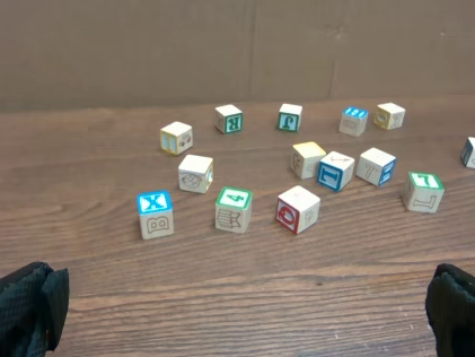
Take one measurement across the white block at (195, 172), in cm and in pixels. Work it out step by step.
True size: about 4.0 cm
Edge pixels: (195, 155), (195, 191)
Apparent size = 191 - 155 = 36 px
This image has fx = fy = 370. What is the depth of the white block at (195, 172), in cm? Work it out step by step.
Depth = focal length * true size / apparent size = 370 * 4.0 / 36 = 41.1 cm
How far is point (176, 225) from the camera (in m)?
0.363
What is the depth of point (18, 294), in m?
0.078
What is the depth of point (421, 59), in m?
0.663
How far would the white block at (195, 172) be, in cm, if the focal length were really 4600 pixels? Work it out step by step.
Depth = focal length * true size / apparent size = 4600 * 4.0 / 36 = 511.1 cm
